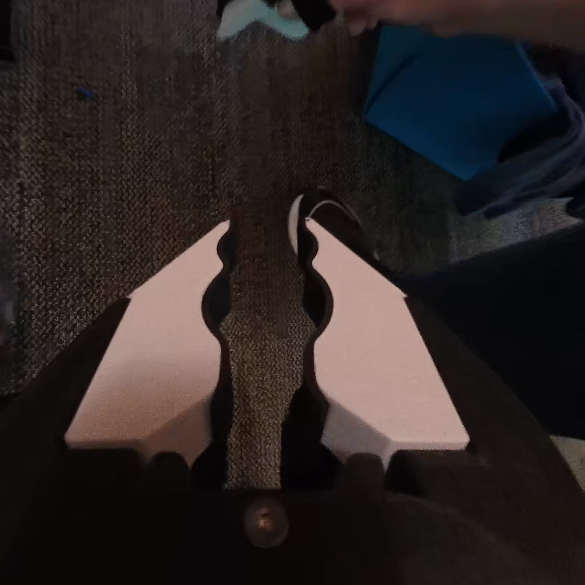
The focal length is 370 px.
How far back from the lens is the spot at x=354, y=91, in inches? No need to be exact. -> Approximately 27 inches.
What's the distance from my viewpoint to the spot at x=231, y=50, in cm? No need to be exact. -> Approximately 58 centimeters.
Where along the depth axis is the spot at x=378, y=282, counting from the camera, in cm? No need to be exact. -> Approximately 10 centimeters.
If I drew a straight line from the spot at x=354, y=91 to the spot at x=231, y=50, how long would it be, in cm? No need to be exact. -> Approximately 25 centimeters.
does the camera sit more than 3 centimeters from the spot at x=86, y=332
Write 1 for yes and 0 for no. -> 1
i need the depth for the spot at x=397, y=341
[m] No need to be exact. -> Approximately 0.08 meters.
